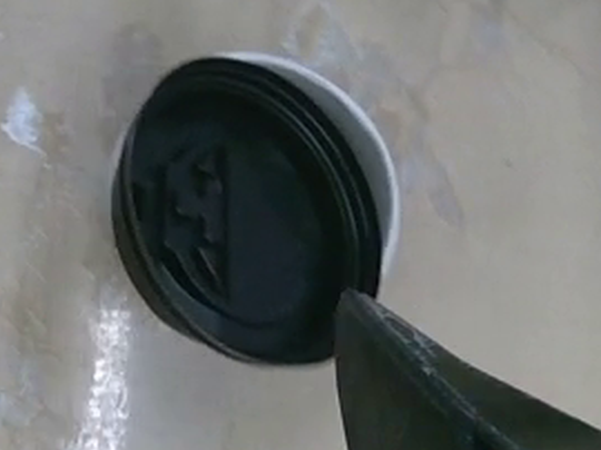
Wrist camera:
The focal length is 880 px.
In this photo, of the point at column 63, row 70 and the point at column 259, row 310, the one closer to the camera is the point at column 259, row 310.
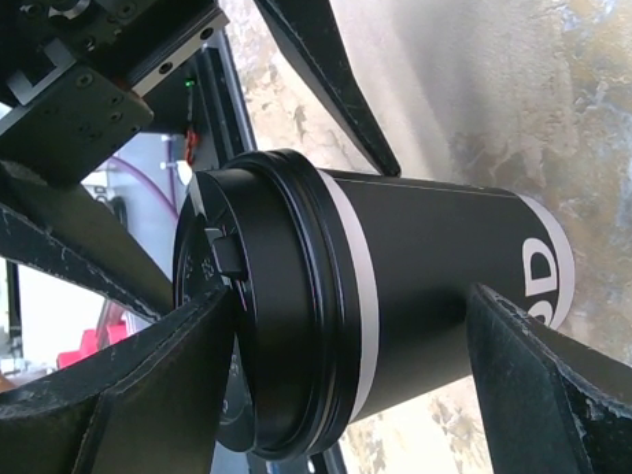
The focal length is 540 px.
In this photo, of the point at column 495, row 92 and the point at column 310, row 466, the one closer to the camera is the point at column 495, row 92.
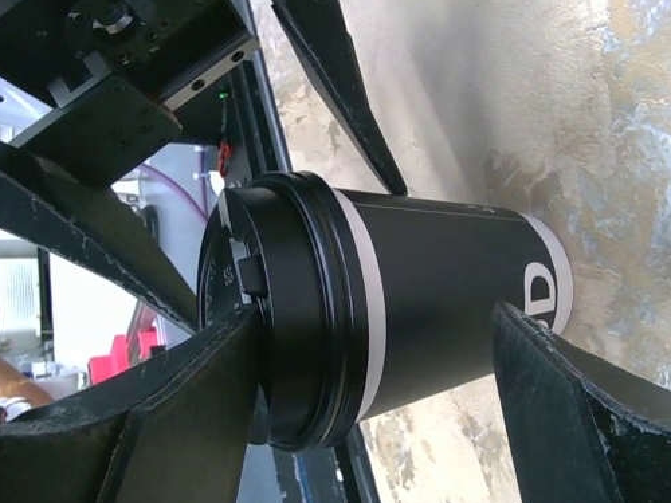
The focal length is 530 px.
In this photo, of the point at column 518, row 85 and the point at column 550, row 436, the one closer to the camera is the point at column 550, row 436.
